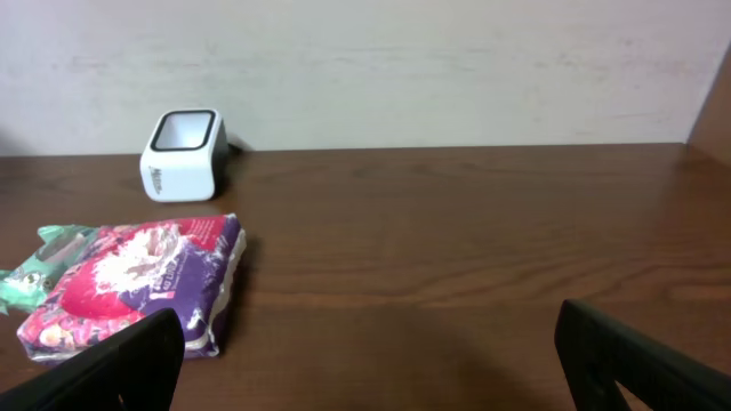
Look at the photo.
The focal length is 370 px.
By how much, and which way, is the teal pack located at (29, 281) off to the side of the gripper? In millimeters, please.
261 mm left
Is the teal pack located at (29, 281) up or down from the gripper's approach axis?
down
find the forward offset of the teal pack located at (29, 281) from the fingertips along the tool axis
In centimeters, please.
16.2 cm
